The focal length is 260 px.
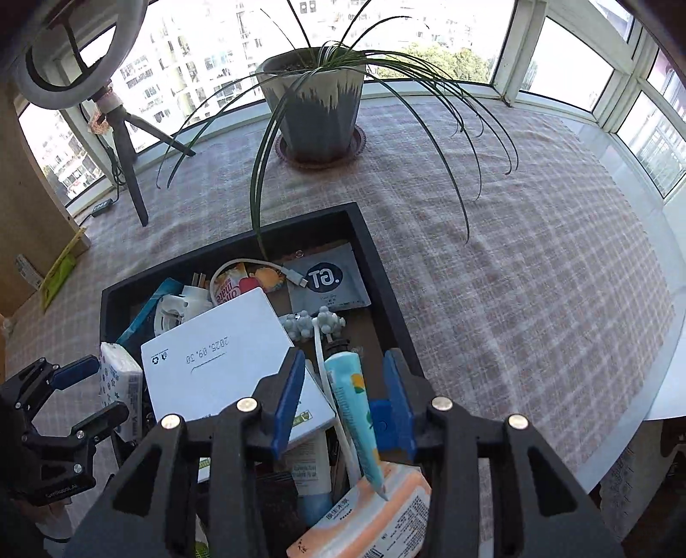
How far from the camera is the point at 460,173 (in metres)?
0.334

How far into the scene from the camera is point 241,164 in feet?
1.132

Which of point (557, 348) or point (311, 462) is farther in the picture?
point (557, 348)

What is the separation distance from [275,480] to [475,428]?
0.459 ft

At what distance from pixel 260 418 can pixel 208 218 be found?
308 millimetres

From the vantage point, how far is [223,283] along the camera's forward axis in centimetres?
25.0

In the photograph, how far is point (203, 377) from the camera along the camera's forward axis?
0.516ft

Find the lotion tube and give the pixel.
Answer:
[353, 407]

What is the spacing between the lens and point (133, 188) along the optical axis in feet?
0.887

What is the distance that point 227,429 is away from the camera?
0.065m

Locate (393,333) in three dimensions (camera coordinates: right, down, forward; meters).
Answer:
(0.039, 0.037, 0.203)

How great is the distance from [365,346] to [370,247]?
0.091 metres

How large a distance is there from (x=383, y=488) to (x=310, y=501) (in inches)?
2.23

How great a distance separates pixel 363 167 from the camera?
0.335 metres

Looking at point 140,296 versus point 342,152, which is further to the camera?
point 342,152

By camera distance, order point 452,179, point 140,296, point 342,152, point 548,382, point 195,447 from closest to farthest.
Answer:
point 195,447
point 548,382
point 140,296
point 452,179
point 342,152

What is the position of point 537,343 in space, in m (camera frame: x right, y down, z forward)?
(0.223, 0.065, 0.239)

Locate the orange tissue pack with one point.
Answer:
[377, 515]

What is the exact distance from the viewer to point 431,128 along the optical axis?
378mm
